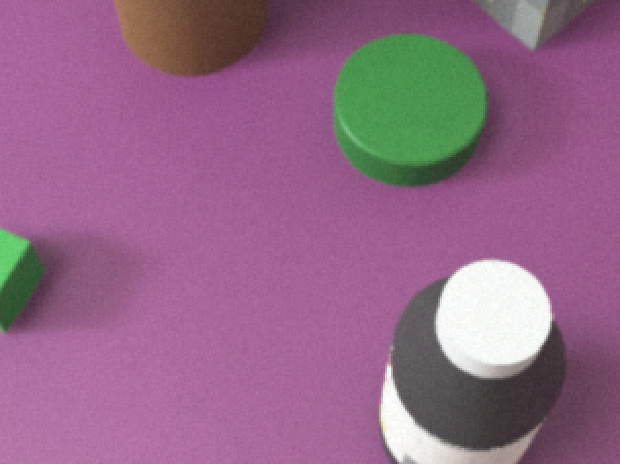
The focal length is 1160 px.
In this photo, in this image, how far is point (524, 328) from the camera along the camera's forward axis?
0.32 meters

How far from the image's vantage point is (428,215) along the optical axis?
0.47 m

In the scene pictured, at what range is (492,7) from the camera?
19.69 inches

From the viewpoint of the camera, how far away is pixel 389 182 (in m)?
0.47

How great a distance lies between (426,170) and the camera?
459mm

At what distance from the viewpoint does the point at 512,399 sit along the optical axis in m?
0.34

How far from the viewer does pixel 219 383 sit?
44.0cm

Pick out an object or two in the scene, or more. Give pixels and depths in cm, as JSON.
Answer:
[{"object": "bottle", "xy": [469, 379], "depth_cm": 33.4}, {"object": "cylinder", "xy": [410, 109], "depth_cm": 46.3}]
